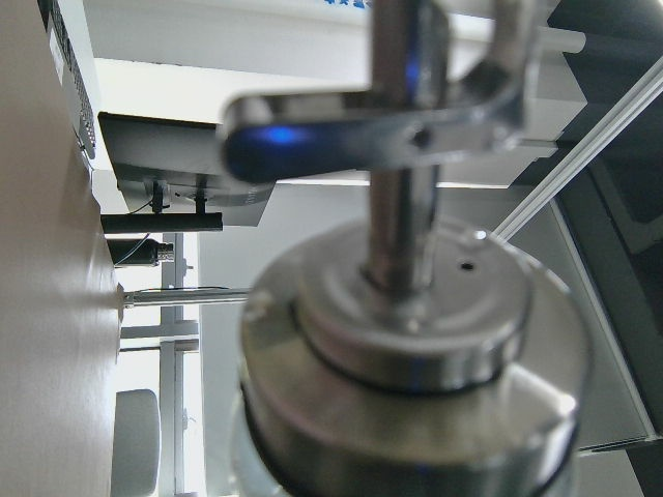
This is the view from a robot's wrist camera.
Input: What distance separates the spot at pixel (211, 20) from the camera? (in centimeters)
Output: 225.1
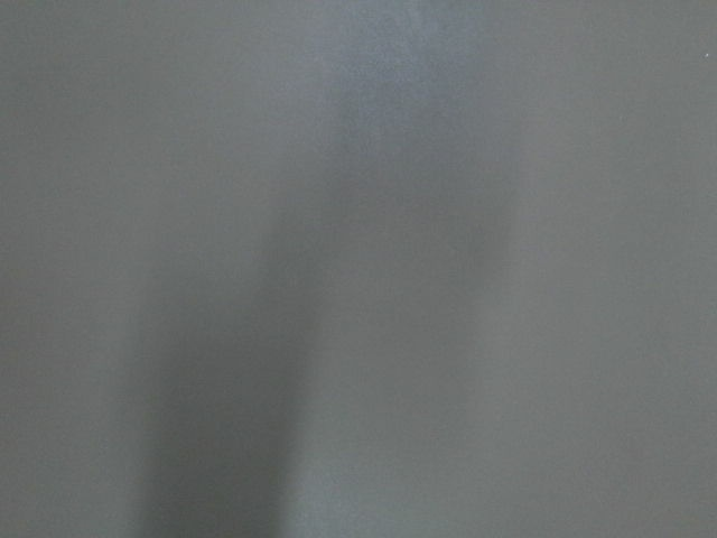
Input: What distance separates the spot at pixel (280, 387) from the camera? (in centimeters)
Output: 35.6
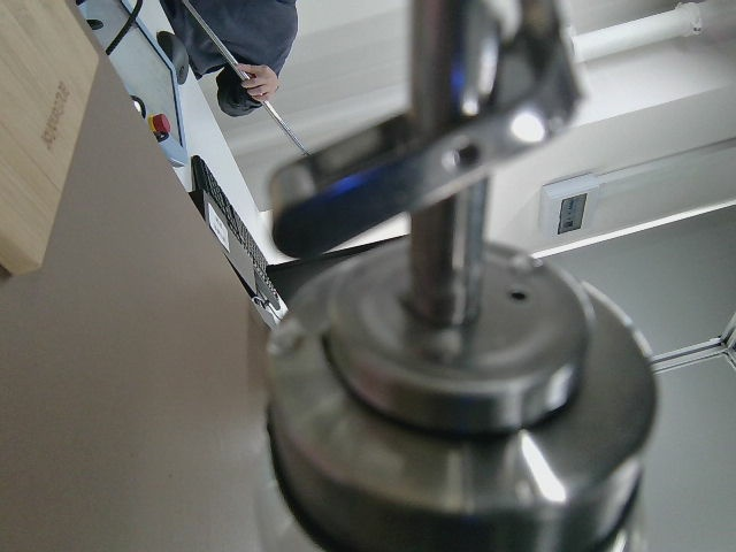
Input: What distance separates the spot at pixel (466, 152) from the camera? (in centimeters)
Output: 11.1
